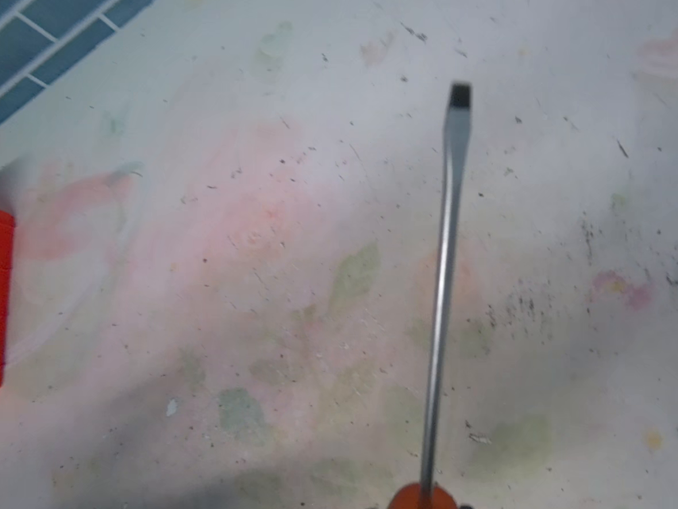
**how much deeper in the frame is the spot at pixel <165, 90> than the spot at pixel <376, 379>
Tell me briefly.**
The spot at pixel <165, 90> sits 20.1 cm further back.

**How far does the spot at pixel <131, 444> lie from the point of view of this shot? Tell me briefly.**
Depth: 31.3 cm.

**i need the depth for the spot at pixel <618, 249>
Tell me briefly.**
Roughly 18.0 cm.

**the depth at the spot at pixel <258, 121>? Tell me briefly.**
Roughly 35.1 cm from the viewpoint.

**distance camera the spot at pixel <5, 271>
Tell me briefly.**
It's about 46.5 cm away.

**Where along the depth axis is the spot at pixel <31, 242>, counting from the camera? Tell me briefly.**
Somewhere near 46.9 cm.

**Taking depth into account, what's the distance between the spot at pixel <31, 242> and the spot at pixel <376, 379>? Tell me briefly.**
They're about 41.7 cm apart.

